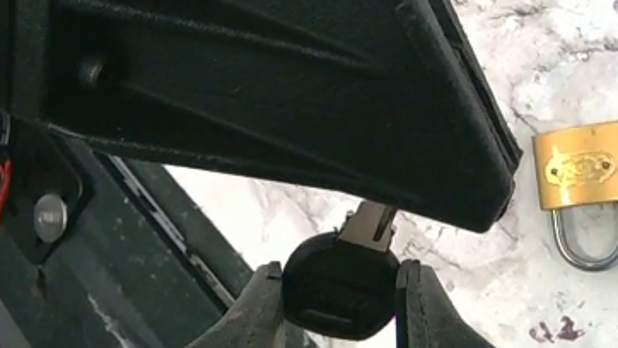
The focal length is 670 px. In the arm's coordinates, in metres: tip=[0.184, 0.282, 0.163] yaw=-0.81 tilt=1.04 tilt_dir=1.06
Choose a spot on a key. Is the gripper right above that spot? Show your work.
Key: pixel (338, 287)
Where the gripper would land: (356, 281)
Error right in the image ~ 0.001 m
Error up in the image ~ -0.001 m
Image right, in the arm's axes = (cos(yaw), sin(yaw)) = (cos(-0.81), sin(-0.81)) = (0.689, -0.724)
Image up, in the arm's axes = (-sin(yaw), cos(yaw)) = (0.724, 0.689)
Move = error right * image right + error up * image up = 0.001 * (0.689, -0.724) + (-0.001) * (0.724, 0.689) = (0.000, -0.001) m
Goal = tip + move = (0.184, 0.282) + (0.000, -0.001) = (0.184, 0.281) m
Length of the move = sqrt(0.000**2 + (-0.001)**2) = 0.001 m
Lined up (within 0.02 m)? 0.001 < 0.02, so yes
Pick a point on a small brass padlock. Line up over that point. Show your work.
Small brass padlock: pixel (586, 174)
Where the gripper would land: (356, 281)
Error right in the image ~ 0.025 m
Error up in the image ~ 0.037 m
Image right, in the arm's axes = (cos(yaw), sin(yaw)) = (cos(-0.81), sin(-0.81)) = (0.689, -0.724)
Image up, in the arm's axes = (-sin(yaw), cos(yaw)) = (0.724, 0.689)
Move = error right * image right + error up * image up = 0.025 * (0.689, -0.724) + 0.037 * (0.724, 0.689) = (0.044, 0.007) m
Goal = tip + move = (0.184, 0.282) + (0.044, 0.007) = (0.228, 0.289) m
Length of the move = sqrt(0.044**2 + 0.007**2) = 0.045 m
Lined up before moving (within 0.02 m)? 0.045 >= 0.02, so no
